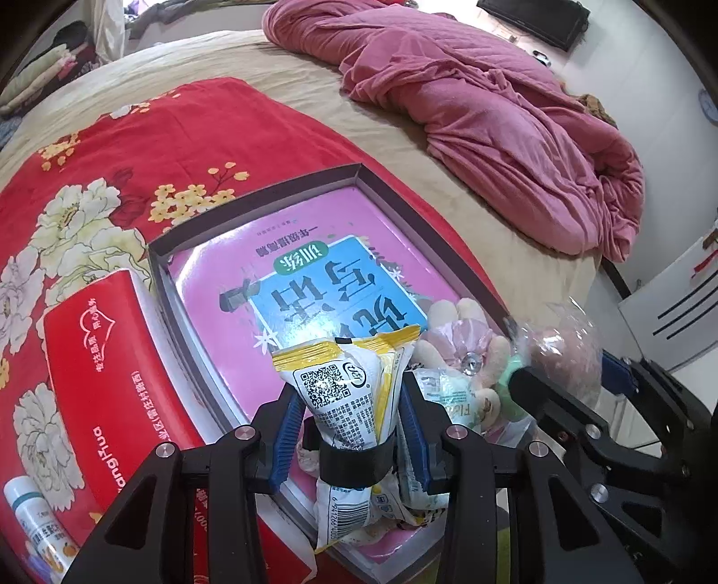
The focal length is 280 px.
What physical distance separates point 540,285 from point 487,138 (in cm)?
21.8

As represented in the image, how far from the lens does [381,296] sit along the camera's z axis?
23.0cm

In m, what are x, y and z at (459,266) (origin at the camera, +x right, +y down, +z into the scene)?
(0.096, -0.037, 0.239)

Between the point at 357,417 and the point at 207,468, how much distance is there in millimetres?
58

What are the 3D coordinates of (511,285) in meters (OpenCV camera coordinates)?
(0.188, -0.027, 0.292)

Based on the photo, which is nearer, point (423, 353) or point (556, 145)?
point (423, 353)

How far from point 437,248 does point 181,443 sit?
0.247 m

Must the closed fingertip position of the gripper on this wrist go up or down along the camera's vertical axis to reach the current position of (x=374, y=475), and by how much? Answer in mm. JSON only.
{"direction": "down", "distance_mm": 32}

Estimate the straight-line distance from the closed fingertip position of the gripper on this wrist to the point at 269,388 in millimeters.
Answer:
76

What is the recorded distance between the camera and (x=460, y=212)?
0.324 metres

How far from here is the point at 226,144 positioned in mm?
284

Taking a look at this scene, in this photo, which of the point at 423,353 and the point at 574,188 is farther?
the point at 574,188

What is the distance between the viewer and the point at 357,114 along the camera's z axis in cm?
41.6

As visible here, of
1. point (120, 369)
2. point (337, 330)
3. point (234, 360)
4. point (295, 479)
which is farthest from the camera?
point (337, 330)

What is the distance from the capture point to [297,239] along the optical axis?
0.772 feet

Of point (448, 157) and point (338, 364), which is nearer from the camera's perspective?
point (338, 364)

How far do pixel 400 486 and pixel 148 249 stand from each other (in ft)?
0.737

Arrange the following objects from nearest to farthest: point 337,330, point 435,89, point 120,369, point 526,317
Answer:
point 120,369 → point 337,330 → point 526,317 → point 435,89

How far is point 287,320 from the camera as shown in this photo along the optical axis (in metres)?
0.201

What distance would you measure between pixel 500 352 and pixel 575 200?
399mm

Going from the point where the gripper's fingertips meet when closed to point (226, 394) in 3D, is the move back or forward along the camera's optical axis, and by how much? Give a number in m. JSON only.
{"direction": "forward", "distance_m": 0.037}

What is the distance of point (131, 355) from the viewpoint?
0.093m

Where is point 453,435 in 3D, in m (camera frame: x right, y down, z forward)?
(0.030, 0.039, 0.075)

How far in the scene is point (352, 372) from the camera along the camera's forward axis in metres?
0.105

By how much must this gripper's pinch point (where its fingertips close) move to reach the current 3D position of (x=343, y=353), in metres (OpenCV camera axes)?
(-0.004, -0.016, -0.020)

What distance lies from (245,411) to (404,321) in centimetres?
14.0

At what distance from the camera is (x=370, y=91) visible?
38.7 centimetres
